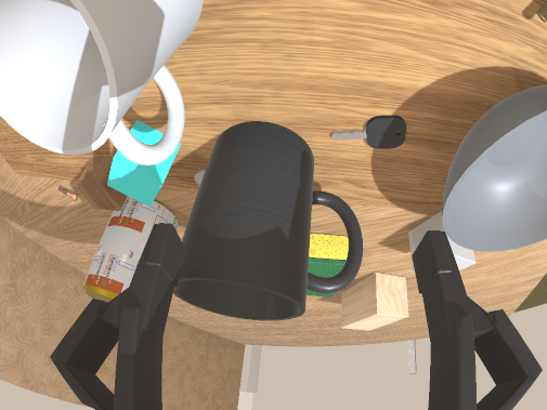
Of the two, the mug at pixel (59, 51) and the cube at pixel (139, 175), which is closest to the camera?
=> Looks like the mug.
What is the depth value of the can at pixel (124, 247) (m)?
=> The depth is 0.246 m.
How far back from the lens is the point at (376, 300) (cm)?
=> About 34.4 cm from the camera.
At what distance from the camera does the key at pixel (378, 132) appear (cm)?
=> 17.8 cm.
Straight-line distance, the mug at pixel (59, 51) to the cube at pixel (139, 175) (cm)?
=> It's about 9.9 cm.
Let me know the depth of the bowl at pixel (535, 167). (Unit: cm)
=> The camera is 16.8 cm from the bowl at pixel (535, 167).
